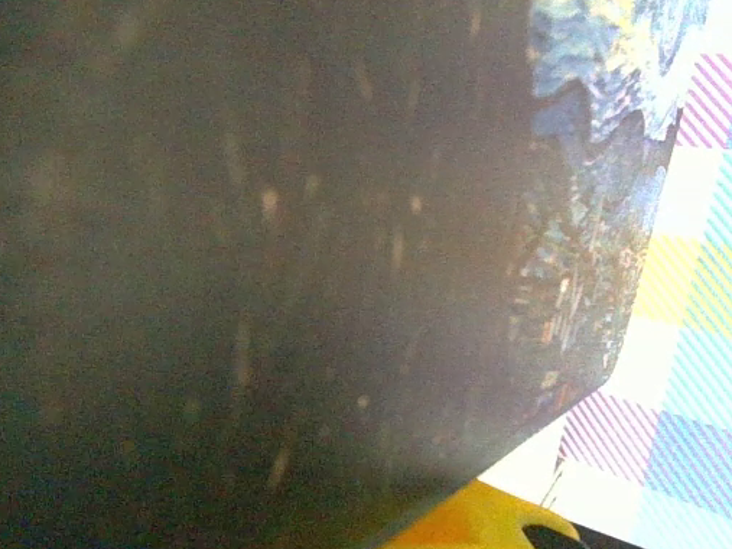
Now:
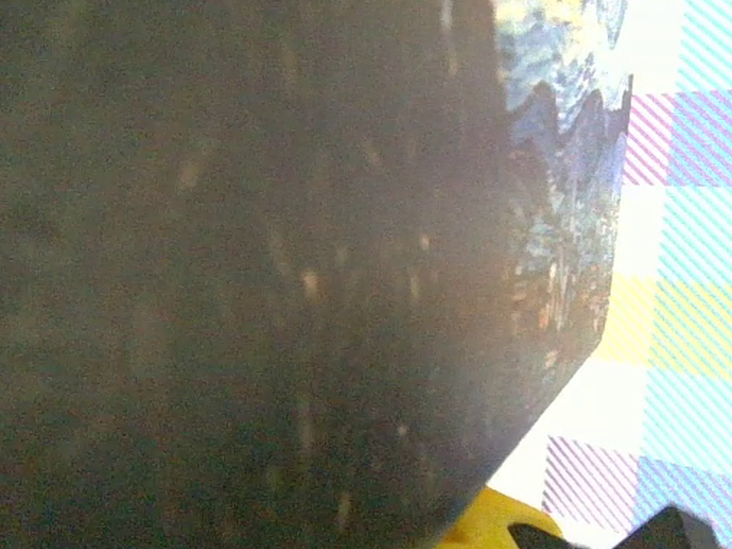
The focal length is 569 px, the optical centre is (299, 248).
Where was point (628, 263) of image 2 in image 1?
[675, 224]
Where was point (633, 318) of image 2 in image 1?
[672, 278]
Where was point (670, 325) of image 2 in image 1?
[709, 288]
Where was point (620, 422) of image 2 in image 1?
[645, 377]
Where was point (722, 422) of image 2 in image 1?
out of view
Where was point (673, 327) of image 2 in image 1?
[712, 290]
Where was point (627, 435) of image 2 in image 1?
[651, 390]
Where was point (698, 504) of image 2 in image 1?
[712, 460]
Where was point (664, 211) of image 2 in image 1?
[719, 175]
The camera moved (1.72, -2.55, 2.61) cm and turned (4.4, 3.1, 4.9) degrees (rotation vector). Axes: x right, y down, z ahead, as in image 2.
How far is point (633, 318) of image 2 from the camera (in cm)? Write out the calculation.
In image 1: (672, 278)
Lens distortion: small
Corrected for the turn = (672, 278) rotated by (-4.4, -3.1, -4.9) degrees = (634, 290)
Disparity in y = 290 - 318 = -28 px
Pixels from centre = 290 - 248 = 42 px
Depth = (focal length · move down - pixels from centre · move ahead) / disparity = (569 · (-2.55) - 42 · 2.61) / (-28) = (-1450.95 - 109.62) / (-28) = -1560.57 / (-28) = 55.7 cm
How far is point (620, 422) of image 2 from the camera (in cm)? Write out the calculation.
In image 1: (645, 377)
Lens distortion: small
Corrected for the turn = (645, 377) rotated by (-4.4, -3.1, -4.9) degrees = (621, 390)
Disparity in y = 390 - 422 = -32 px
Pixels from centre = 390 - 248 = 142 px
Depth = (focal length · move down - pixels from centre · move ahead) / disparity = (569 · (-2.55) - 142 · 2.61) / (-32) = (-1450.95 - 370.62) / (-32) = -1821.57 / (-32) = 56.9 cm
